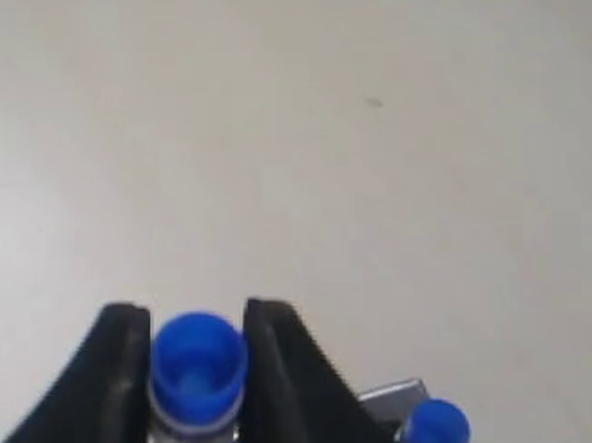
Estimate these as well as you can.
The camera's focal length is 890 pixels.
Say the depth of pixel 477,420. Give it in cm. 34.1 cm.
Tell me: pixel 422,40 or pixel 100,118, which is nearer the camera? Pixel 100,118.
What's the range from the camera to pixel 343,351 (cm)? 34.6 cm.
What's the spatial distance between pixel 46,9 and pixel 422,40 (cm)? 20.2 cm.
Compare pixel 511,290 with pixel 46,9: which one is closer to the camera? Pixel 511,290.
